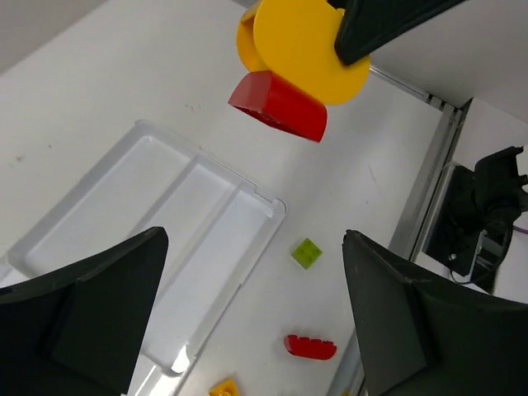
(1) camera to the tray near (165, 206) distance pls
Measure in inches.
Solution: 18.9 in
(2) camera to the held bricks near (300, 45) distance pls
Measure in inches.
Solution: 5.8 in
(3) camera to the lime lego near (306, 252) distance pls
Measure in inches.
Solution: 18.8 in
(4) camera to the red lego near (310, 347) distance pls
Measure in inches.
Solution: 15.9 in
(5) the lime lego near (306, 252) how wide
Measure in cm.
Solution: 3.7 cm
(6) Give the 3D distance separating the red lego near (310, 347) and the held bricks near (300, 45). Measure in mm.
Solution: 364 mm
